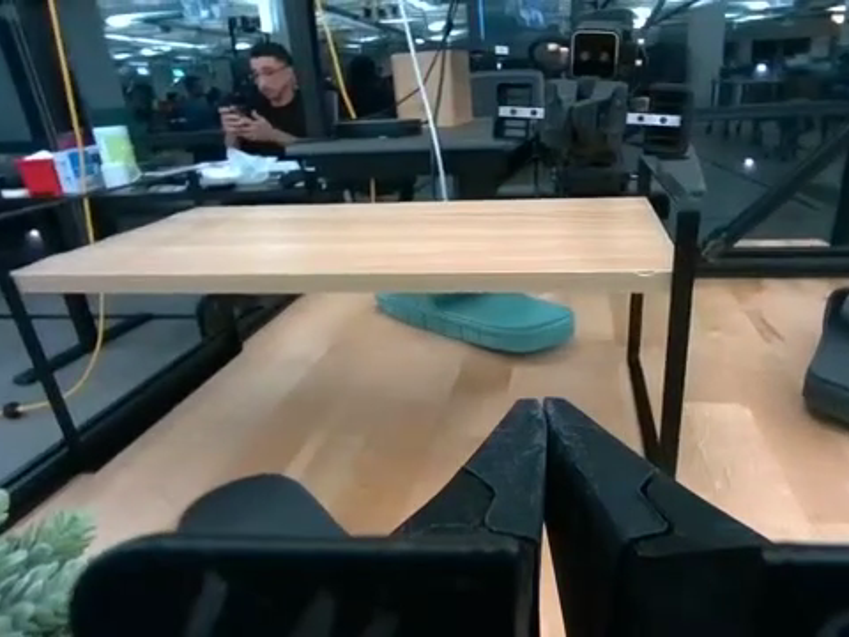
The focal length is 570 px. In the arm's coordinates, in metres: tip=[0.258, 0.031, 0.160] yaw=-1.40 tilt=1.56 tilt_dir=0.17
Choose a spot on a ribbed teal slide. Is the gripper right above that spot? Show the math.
Ribbed teal slide: at (513, 324)
Spot straight below the gripper: below the image
Gap right in the image ≈ 0.007 m
Gap up in the image ≈ 0.412 m
Image right, in the arm's axes = (cos(yaw), sin(yaw)) = (cos(-1.40), sin(-1.40)) = (0.170, -0.985)
Image up, in the arm's axes = (-sin(yaw), cos(yaw)) = (0.985, 0.170)
Move = gap right × image right + gap up × image up = 0.007 × (0.170, -0.985) + 0.412 × (0.985, 0.170) = (0.407, 0.063) m
Goal = tip + move = (0.258, 0.031) + (0.407, 0.063) = (0.665, 0.094) m
Distance to move = √(0.407² + 0.063²) = 0.412 m
Lined up (within 0.02 m)? 0.412 ≥ 0.02, so no
